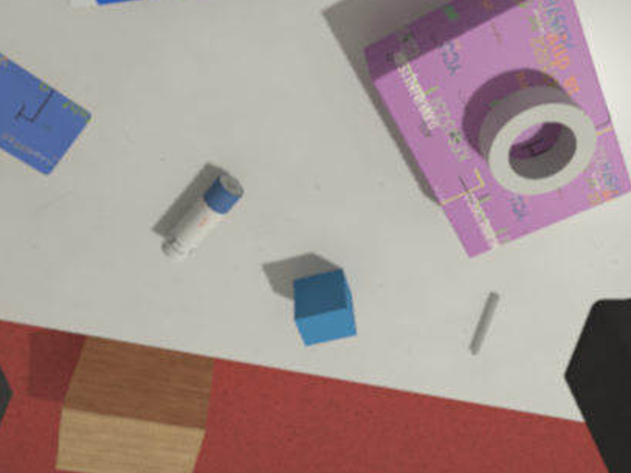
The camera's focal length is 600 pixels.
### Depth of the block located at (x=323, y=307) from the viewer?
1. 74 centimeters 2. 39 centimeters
2

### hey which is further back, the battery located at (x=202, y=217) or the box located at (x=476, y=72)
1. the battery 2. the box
1

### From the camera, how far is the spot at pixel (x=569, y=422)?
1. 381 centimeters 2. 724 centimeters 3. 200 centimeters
3

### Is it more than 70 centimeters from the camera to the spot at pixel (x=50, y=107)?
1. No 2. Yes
1

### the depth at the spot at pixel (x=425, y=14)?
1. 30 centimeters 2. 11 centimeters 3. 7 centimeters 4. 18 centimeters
1

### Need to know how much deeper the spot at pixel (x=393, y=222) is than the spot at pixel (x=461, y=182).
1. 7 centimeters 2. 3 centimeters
1

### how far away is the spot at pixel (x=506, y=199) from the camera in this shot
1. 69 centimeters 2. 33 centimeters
2

